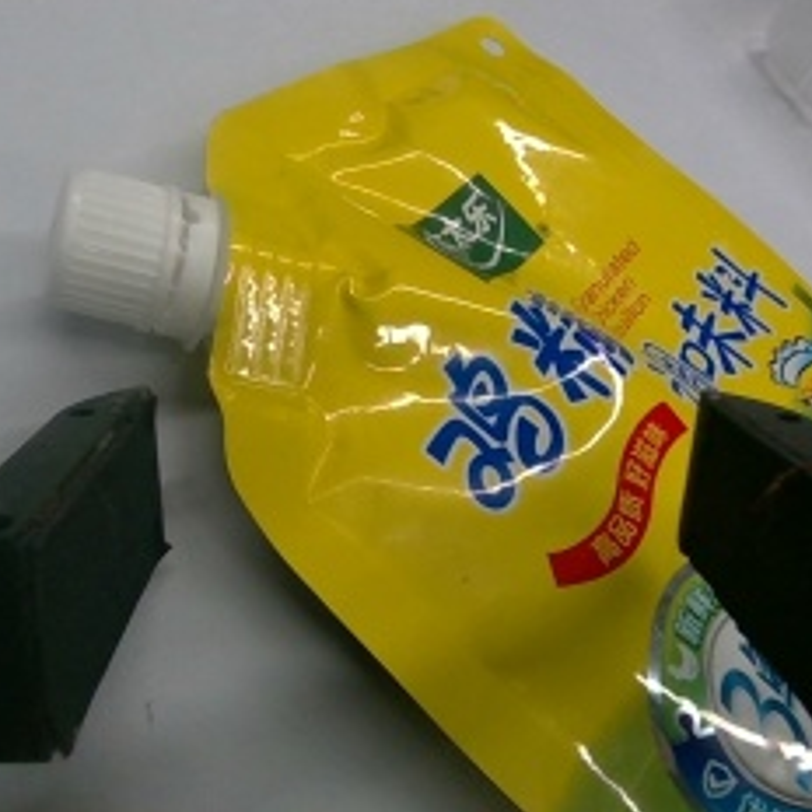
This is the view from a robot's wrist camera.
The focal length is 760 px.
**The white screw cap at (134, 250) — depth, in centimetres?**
~10.2 cm.

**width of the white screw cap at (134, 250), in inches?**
~0.9 in.

